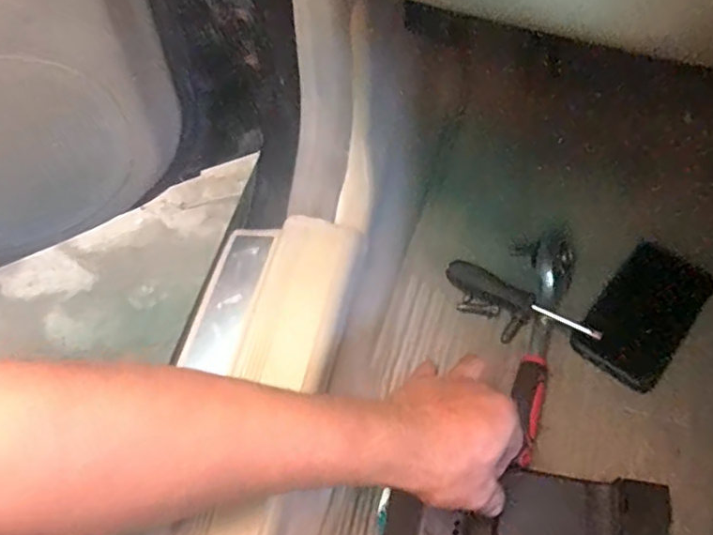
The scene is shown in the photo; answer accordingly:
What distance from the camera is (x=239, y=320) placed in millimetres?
458

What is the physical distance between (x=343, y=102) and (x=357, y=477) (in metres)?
0.263

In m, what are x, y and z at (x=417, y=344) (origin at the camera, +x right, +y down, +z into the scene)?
(0.055, 0.071, 0.543)

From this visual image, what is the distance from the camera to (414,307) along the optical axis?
553 millimetres

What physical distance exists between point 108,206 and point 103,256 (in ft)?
1.493

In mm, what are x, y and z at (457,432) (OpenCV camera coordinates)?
(59, 97, 349)

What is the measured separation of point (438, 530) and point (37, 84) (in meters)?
0.372

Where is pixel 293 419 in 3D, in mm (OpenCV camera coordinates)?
(-32, 76, 301)

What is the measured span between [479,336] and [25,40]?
1.353 feet

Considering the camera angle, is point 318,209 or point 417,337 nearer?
point 318,209

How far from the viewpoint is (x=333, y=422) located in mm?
315

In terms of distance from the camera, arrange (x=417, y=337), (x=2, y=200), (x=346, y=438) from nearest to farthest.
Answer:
(x=346, y=438) → (x=2, y=200) → (x=417, y=337)

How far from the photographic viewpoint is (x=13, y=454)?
24.1 cm

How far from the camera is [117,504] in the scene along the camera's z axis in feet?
0.880

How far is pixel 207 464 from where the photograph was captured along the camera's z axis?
280mm

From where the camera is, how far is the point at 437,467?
1.110ft

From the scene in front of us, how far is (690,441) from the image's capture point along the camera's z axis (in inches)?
18.93

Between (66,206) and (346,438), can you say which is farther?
(66,206)

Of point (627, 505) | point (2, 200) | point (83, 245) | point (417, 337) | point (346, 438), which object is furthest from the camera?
point (83, 245)

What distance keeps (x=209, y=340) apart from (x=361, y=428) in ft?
0.591

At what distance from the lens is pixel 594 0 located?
22.6 cm

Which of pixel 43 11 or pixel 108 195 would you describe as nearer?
pixel 43 11
